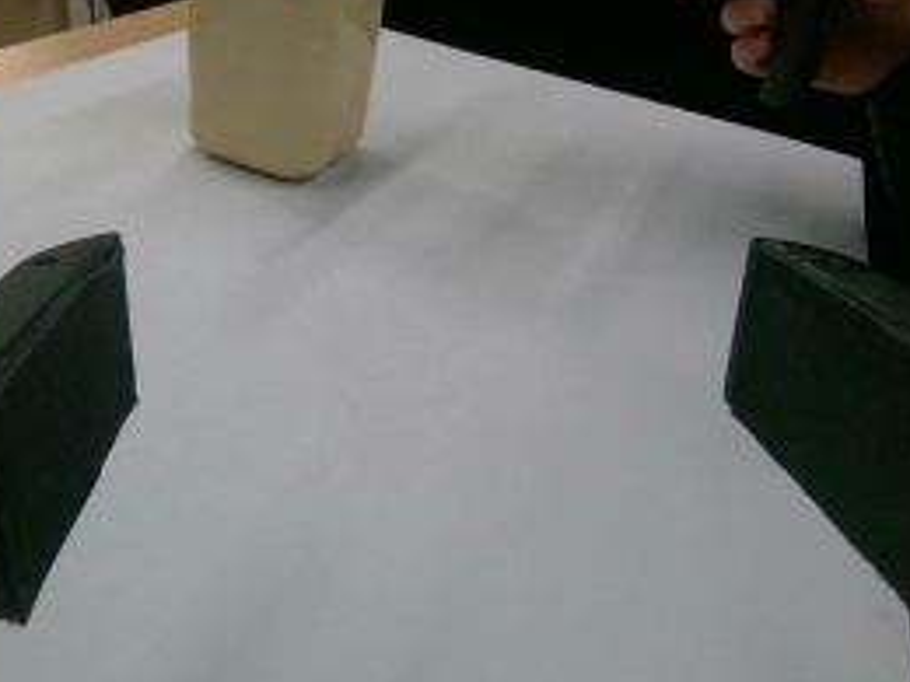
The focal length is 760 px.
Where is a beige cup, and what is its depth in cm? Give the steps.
Position in the image: (285, 19)
Opposite edges: (190, 41), (371, 65)
Apparent size = √((371 - 190)² + (65 - 41)²) = 183 px
Actual size ≈ 9.4 cm
Depth = focal length · actual size / apparent size = 760 · 9.4 / 183 = 39.0 cm
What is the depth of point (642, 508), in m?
0.252
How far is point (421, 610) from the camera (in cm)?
21.2
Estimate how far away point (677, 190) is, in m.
0.458
